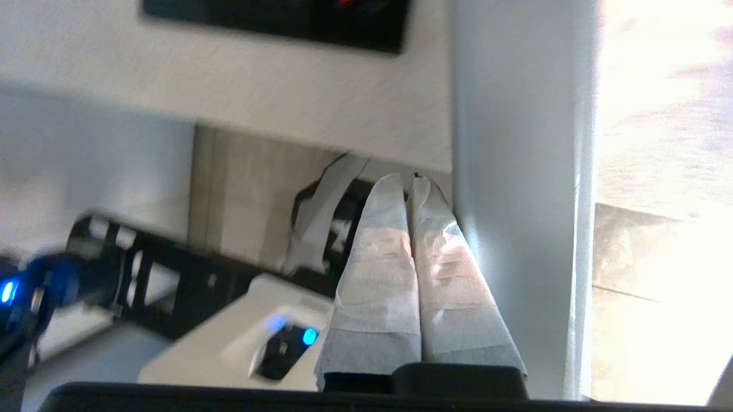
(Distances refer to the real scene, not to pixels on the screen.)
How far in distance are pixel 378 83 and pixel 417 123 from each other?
2.17 inches

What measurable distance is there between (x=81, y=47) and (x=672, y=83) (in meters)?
0.617

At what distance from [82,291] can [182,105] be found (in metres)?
0.300

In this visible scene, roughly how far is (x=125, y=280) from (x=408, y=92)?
1.720 feet

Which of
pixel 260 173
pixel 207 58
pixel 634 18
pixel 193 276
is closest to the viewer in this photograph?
pixel 634 18

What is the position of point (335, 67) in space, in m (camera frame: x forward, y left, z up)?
(0.370, 0.033, 0.141)

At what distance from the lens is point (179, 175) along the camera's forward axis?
1.148 meters

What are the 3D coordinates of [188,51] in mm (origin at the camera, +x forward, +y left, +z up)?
(404, 198, 172)

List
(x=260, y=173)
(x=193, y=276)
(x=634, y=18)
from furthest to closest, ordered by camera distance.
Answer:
1. (x=260, y=173)
2. (x=193, y=276)
3. (x=634, y=18)

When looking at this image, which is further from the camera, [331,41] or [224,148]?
[224,148]

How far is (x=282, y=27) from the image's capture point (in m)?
0.374

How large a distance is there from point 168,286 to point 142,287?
0.046 meters

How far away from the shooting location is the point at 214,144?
117.6 cm

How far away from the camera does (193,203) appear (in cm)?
125.3

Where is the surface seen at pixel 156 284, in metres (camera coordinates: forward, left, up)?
(0.573, 0.332, -0.120)

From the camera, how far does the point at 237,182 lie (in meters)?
1.191

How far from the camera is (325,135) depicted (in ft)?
1.268

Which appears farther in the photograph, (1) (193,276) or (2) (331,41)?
(1) (193,276)

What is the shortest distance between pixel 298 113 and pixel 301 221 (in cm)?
60.5

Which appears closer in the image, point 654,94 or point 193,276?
point 654,94

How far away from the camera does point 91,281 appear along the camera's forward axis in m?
0.507

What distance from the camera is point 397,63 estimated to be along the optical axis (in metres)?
0.356

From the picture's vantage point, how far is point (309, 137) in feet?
1.279
